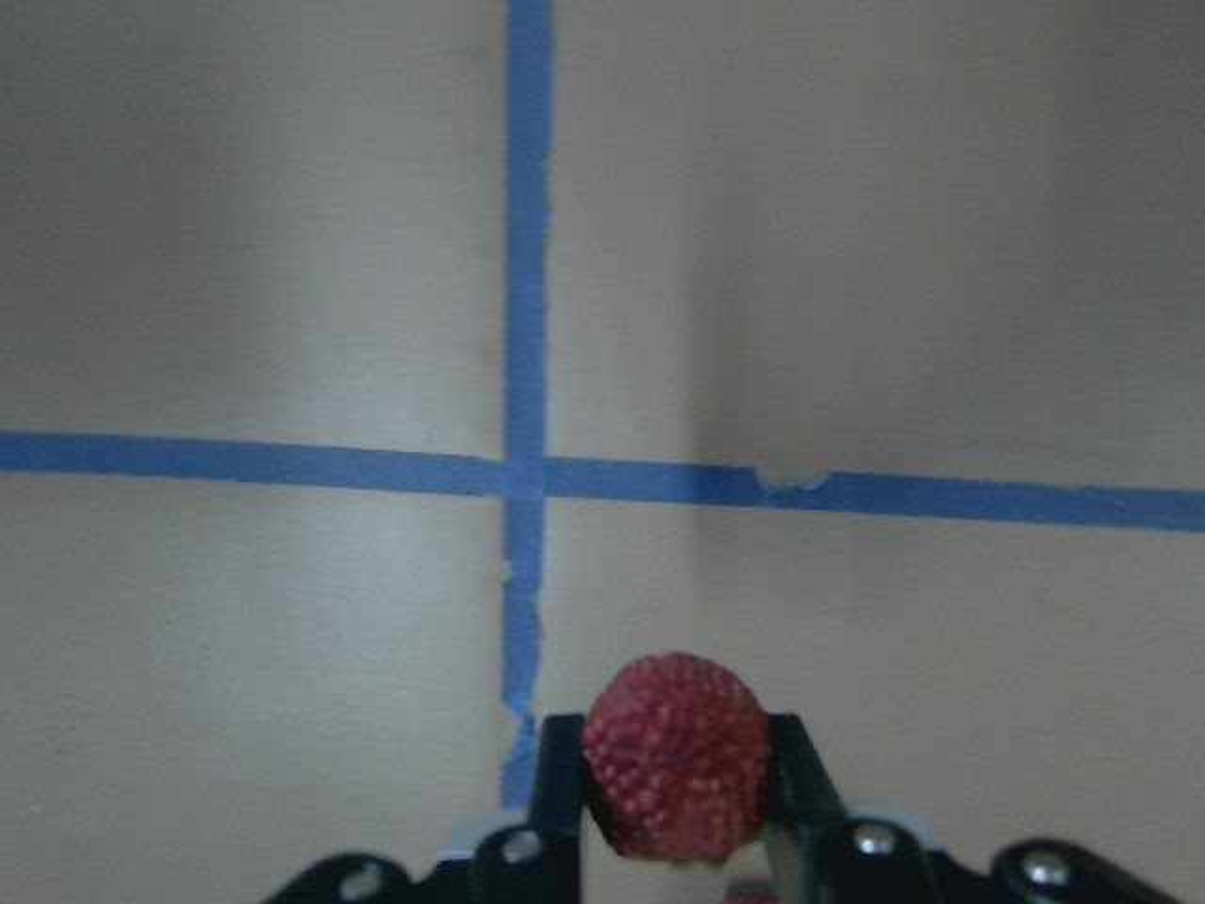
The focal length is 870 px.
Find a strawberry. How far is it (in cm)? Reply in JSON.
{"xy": [674, 739], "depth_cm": 12.4}
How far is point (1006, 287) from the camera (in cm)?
18.8
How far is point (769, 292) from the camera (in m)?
0.190
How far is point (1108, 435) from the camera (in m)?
0.196
